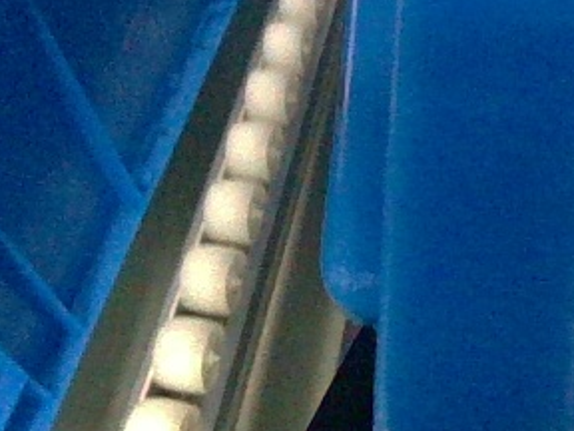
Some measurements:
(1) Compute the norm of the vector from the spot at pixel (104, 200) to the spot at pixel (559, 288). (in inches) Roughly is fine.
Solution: 11 in.
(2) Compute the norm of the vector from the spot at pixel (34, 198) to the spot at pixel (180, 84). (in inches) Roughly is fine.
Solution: 4 in.
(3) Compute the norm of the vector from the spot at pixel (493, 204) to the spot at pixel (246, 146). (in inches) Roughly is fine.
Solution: 13 in.
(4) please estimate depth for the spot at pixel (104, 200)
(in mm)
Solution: 332 mm.
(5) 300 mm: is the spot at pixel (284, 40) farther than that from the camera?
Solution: Yes.
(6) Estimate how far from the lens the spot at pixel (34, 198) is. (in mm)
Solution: 290 mm.
